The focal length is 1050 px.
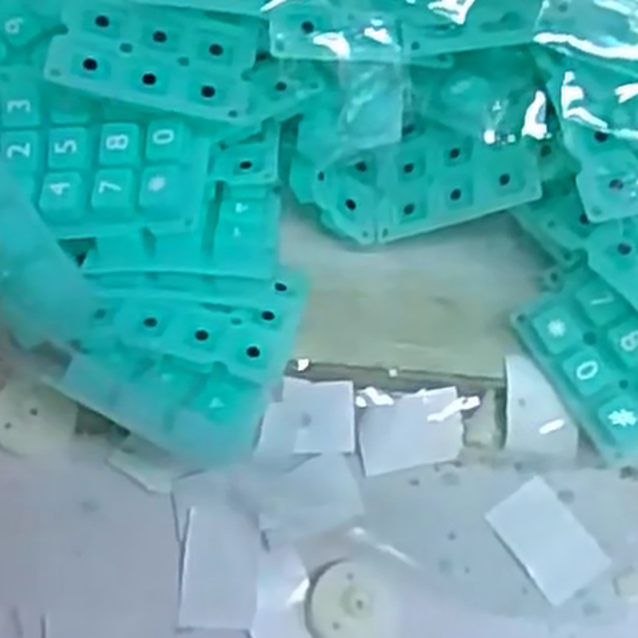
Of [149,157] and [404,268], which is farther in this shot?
[404,268]

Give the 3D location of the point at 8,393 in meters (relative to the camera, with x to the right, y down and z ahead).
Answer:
(-0.088, 0.021, 0.302)

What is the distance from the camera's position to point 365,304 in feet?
1.032

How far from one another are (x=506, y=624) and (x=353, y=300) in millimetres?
99

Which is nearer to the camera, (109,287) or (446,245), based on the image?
(109,287)

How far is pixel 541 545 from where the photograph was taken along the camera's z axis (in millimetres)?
290

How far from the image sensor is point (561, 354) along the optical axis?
0.289 metres

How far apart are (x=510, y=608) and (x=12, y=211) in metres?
0.163

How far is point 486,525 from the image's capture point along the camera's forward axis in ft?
0.959

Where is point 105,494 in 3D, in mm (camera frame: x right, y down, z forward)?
(-59, 48, 297)

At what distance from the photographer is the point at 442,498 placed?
29.6 centimetres

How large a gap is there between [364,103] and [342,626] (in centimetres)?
13.8

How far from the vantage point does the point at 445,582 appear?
288 millimetres

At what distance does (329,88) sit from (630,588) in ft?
0.510

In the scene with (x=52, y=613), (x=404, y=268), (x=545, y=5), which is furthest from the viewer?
(x=404, y=268)

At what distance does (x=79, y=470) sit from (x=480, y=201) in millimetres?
134

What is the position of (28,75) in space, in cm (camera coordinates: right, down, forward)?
(-8.0, -6.7, 28.5)

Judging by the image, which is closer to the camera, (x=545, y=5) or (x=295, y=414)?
(x=545, y=5)

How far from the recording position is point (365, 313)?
12.34 inches

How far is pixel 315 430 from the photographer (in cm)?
30.1

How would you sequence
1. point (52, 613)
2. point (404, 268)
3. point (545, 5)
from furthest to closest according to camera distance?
point (404, 268), point (52, 613), point (545, 5)

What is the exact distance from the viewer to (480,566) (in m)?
0.290
